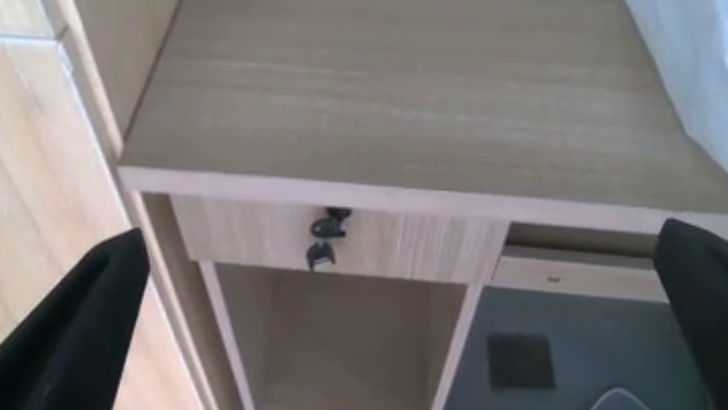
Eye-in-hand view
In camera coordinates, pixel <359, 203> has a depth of 52.3 centimeters.
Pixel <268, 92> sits 57.3 centimeters from the camera.
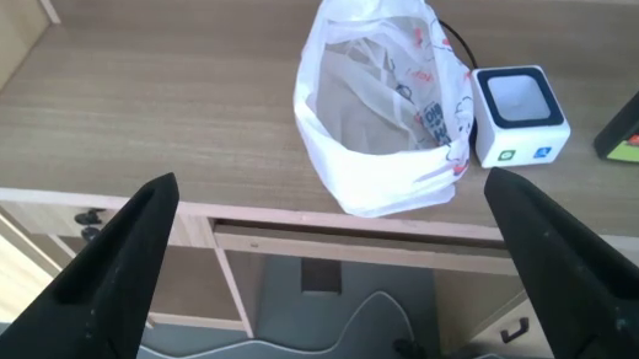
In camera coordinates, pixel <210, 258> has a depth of 102.7 centimeters.
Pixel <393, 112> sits 54.7 centimeters from the camera.
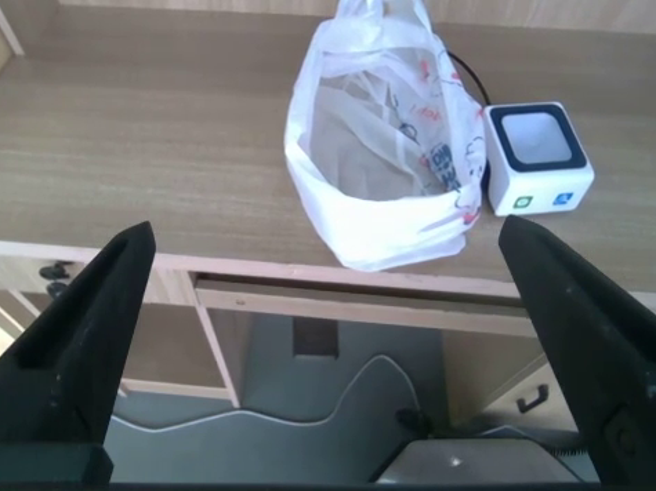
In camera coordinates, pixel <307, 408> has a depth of 104.8 centimeters.
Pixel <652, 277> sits 49.1 centimeters from the camera.
